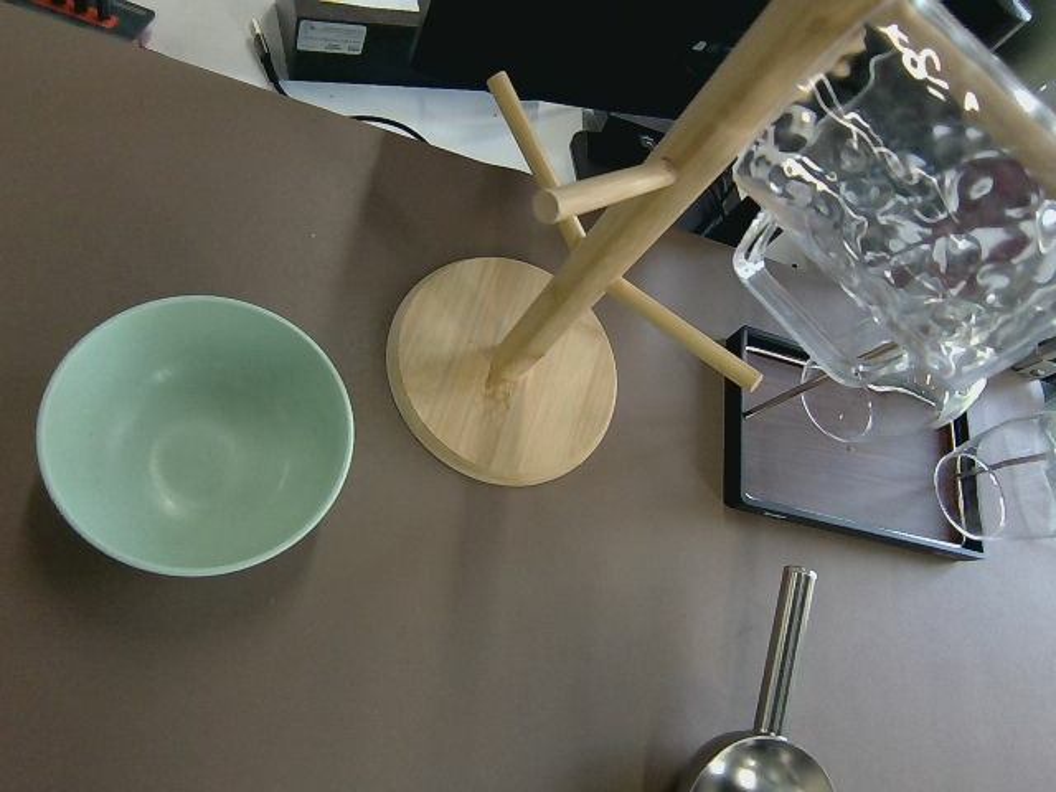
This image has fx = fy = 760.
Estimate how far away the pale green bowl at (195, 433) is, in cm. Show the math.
Physical span ~ 13.3 cm
Opposite edges: (195, 296), (195, 575)
Span in pixels = 575 - 296 = 279 px
Depth = focal length * physical span / span in pixels = 760 * 13.3 / 279 = 36.2 cm
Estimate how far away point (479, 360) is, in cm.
46.7
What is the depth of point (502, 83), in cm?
34.2
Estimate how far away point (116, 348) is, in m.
0.357
